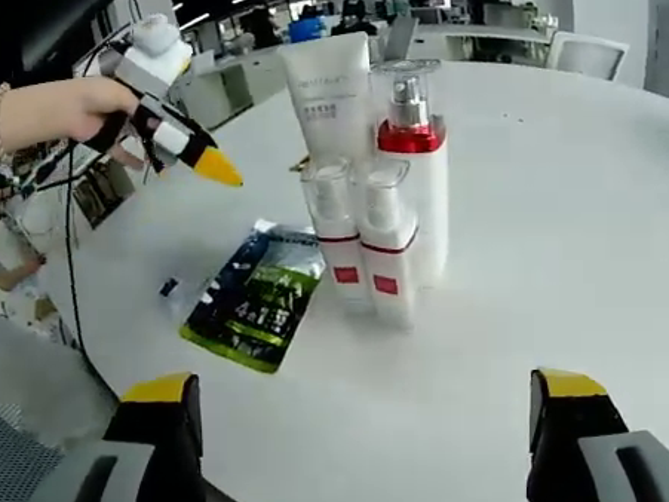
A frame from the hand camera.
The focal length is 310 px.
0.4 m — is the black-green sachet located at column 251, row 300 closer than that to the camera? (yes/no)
Yes.
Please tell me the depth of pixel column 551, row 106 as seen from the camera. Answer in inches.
18.8 in, roughly.
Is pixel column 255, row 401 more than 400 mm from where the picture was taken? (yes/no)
No.
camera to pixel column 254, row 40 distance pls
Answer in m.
Pixel column 254, row 40 sits about 3.512 m away.
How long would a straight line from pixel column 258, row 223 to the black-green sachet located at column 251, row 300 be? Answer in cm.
Best guess: 11.7 cm.
